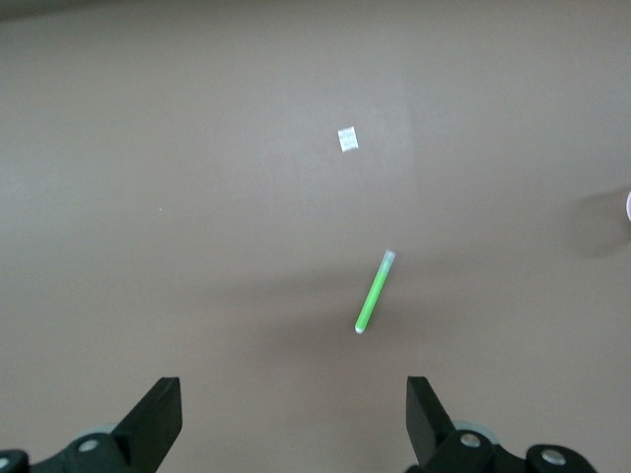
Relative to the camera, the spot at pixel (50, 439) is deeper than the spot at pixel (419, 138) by 9.6 cm.
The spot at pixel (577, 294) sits 56.6 cm from the camera.
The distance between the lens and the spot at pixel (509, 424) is 59.7 cm.
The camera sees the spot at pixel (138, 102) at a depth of 56.6 cm.
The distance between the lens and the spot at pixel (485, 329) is 58.1 cm.
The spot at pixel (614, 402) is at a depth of 58.4 cm.
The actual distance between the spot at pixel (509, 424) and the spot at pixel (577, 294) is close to 22.9 cm.
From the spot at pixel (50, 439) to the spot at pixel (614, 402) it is 91.8 cm.
